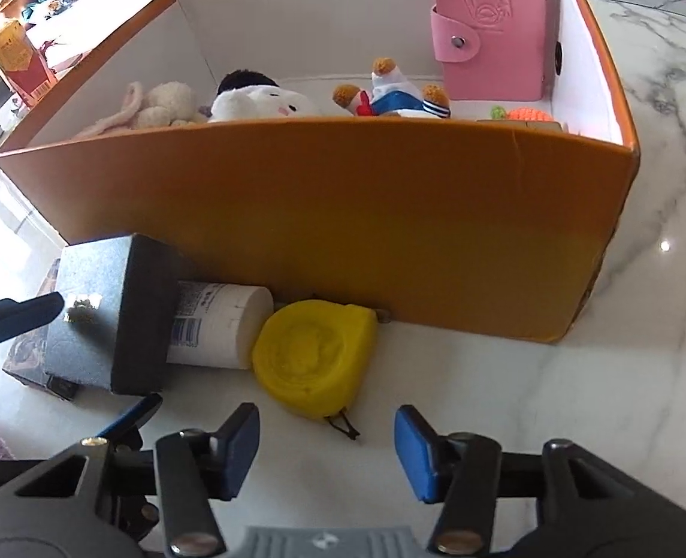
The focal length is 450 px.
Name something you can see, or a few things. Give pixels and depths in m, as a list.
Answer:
- tape measure (316,359): 0.190 m
- orange box (337,204): 0.152 m
- pink wallet (492,36): 0.251 m
- red-and-yellow carton (19,60): 0.468 m

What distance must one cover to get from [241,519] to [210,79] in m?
0.355

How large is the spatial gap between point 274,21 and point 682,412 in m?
0.368

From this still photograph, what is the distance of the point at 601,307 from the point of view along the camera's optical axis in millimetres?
197

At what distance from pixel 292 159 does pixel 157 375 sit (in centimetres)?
12.1

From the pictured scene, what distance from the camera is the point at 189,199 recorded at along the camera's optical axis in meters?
0.173

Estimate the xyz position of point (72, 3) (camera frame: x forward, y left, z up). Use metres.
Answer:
(1.539, 1.255, 1.336)

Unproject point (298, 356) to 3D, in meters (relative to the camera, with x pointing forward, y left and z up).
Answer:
(0.192, 0.019, -0.034)

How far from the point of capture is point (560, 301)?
0.161 m

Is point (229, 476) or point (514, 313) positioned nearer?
point (229, 476)

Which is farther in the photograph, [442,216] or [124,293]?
[124,293]

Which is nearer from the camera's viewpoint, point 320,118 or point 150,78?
point 320,118

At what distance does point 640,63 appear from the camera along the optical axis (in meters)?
0.307

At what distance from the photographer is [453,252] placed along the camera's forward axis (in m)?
0.156

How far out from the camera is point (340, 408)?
0.596 feet

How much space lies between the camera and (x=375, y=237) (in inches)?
6.36

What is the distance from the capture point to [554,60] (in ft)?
0.828

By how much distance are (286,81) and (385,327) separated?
0.249 m
